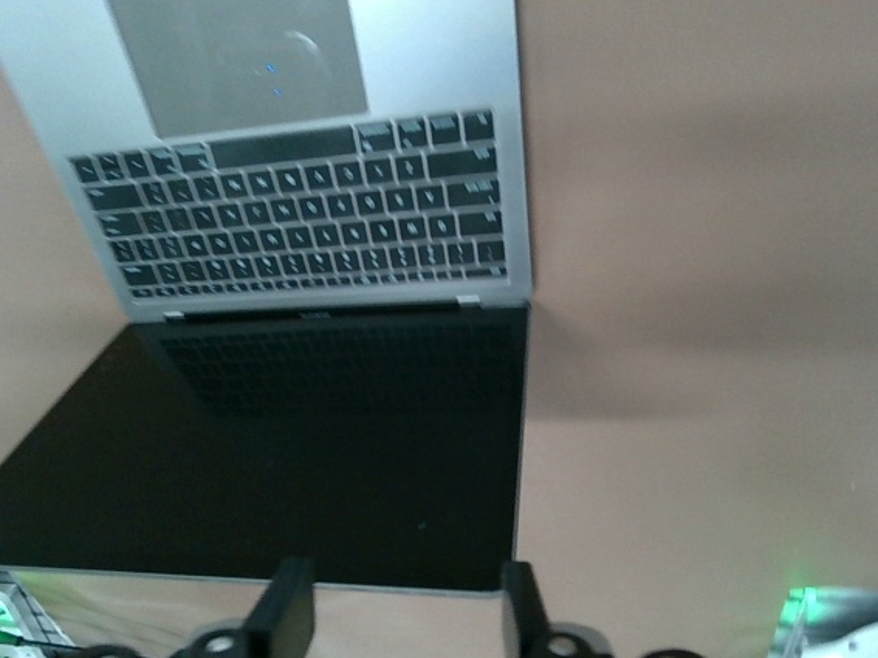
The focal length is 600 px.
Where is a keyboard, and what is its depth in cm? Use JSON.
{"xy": [378, 202], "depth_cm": 36.5}
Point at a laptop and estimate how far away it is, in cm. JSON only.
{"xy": [293, 177], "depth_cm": 36.4}
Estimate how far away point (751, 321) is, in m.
0.382
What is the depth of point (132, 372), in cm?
39.7
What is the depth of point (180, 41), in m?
0.329
